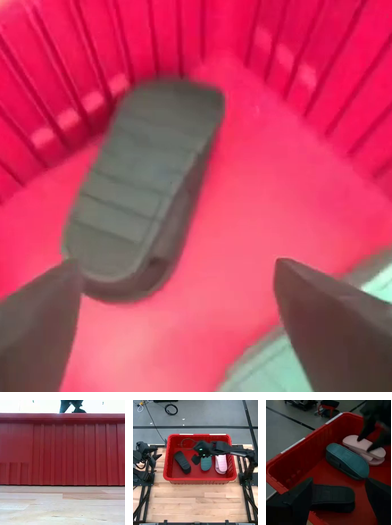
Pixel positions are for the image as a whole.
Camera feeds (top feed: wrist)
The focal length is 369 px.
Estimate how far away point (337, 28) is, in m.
0.30
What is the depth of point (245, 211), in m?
0.38
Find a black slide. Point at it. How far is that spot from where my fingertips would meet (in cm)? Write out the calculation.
Where the fingertips would meet: at (186, 269), depth ~ 10.9 cm
Black slide: at (142, 180), depth ~ 30.7 cm
Ahead = object depth - fingertip depth = 30.7 - 10.9 = 19.8 cm
Right of the fingertips ~ -1.7 cm
Down from the fingertips ~ -4.0 cm
Straight-line distance = sqrt(ahead**2 + right**2 + down**2) = sqrt(19.8**2 + (-1.7)**2 + (-4.0)**2) = 20.3 cm
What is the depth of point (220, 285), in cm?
35.8
